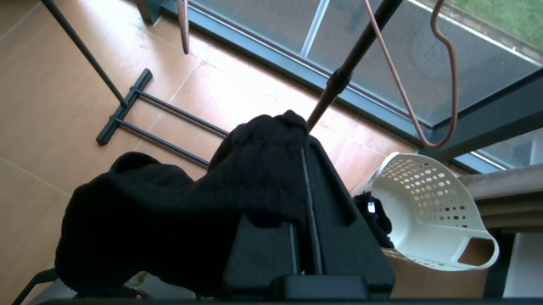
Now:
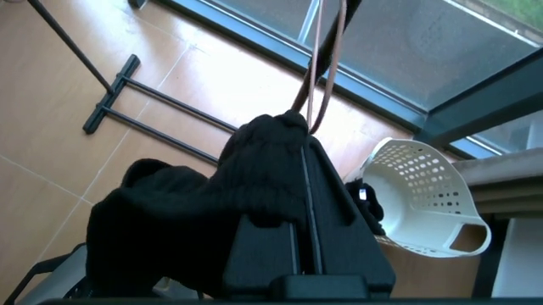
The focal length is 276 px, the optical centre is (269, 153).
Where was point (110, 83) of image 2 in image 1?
[124, 96]
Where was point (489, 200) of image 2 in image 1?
[496, 214]
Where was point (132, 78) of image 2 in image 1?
[145, 91]
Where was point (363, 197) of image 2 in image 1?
[372, 210]
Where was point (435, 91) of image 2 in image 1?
[439, 106]
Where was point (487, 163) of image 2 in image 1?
[492, 178]
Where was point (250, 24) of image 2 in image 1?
[259, 41]
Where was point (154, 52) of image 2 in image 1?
[166, 67]
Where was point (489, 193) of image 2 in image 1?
[495, 207]
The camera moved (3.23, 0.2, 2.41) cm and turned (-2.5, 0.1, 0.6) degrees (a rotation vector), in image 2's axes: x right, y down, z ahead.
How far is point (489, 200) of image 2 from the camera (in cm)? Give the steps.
In image 1: (496, 214)
Lens distortion: small
Without the rotation = (496, 214) rotated by (2.5, -0.1, -0.6) degrees = (494, 199)
Shift in x = 494 - 489 = 5 px, too small to triangulate
Depth ≈ 106.1 cm
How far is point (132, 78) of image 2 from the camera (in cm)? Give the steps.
In image 1: (145, 91)
Lens distortion: small
Without the rotation = (145, 91) rotated by (2.5, -0.1, -0.6) degrees = (142, 79)
Shift in x = 142 - 132 = 10 px
Pixels from centre = 142 - 269 = -127 px
Depth = (focal length * move right - pixels from centre * move ahead) / shift = (276 * 3.23 - (-127) * 2.41) / 10 = (891.48 - (-306.07)) / 10 = 1197.55 / 10 = 119.8 cm
